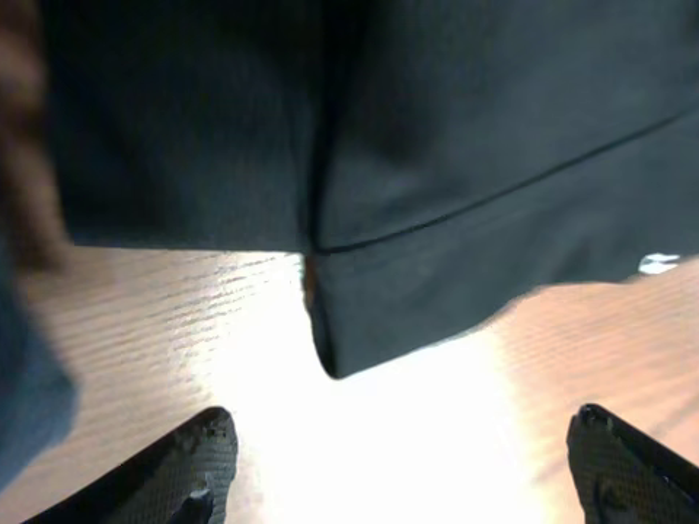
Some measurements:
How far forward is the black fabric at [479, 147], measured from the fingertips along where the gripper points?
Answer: 0.07 m
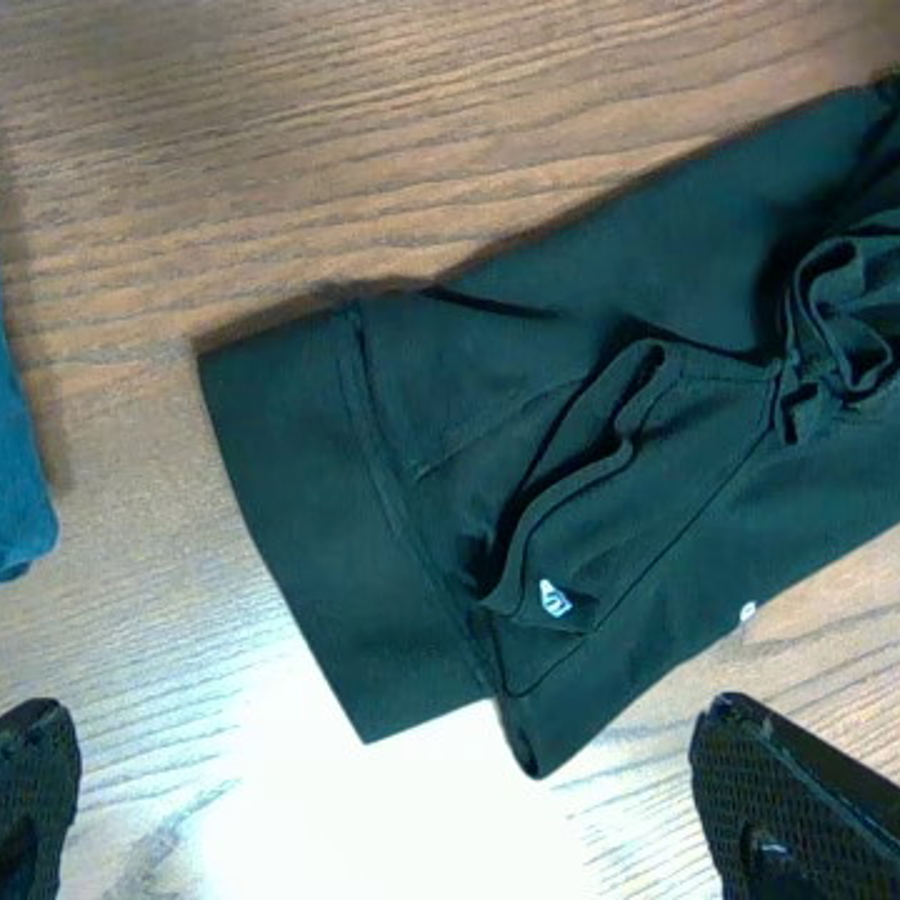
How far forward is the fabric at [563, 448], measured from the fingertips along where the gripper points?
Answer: 0.26 m
